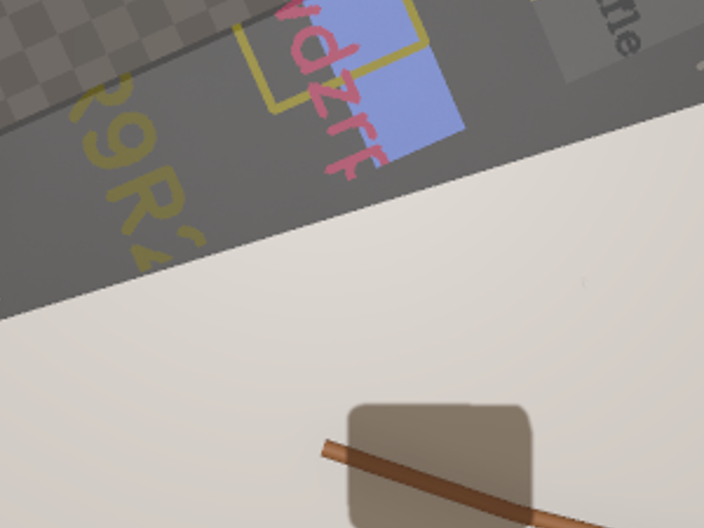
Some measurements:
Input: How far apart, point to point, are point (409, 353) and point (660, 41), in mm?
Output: 91 millimeters.
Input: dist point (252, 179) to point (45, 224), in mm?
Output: 47 millimeters.
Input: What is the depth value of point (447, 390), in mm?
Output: 242 millimeters.
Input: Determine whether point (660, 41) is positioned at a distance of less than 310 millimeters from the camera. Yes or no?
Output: Yes.
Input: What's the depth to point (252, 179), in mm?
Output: 242 millimeters.
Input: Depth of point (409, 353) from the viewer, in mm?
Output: 242 millimeters.
